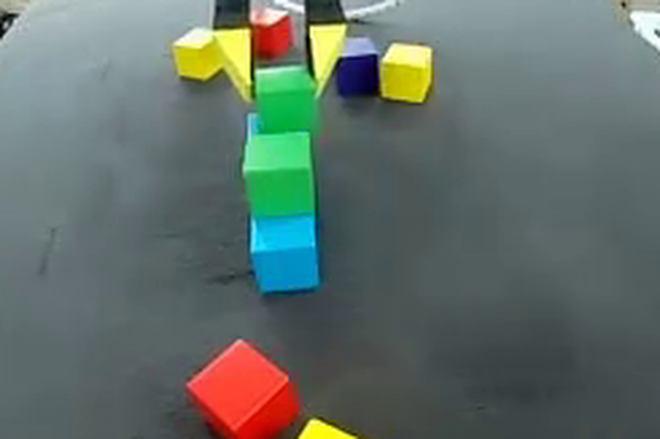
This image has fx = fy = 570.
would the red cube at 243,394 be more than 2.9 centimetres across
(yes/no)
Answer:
yes
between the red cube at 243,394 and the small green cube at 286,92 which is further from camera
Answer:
The small green cube, by depth.
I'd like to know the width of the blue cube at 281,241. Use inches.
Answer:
Maybe 1.2 inches.
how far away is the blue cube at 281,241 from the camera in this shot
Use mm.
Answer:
Maybe 265 millimetres.
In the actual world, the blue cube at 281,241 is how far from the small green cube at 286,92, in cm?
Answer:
approx 7.6 centimetres
